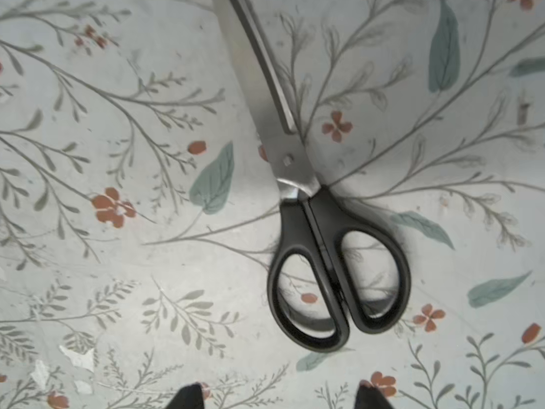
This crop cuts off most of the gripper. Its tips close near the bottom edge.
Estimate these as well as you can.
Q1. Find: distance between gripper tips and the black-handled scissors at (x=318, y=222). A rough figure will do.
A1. 0.08 m

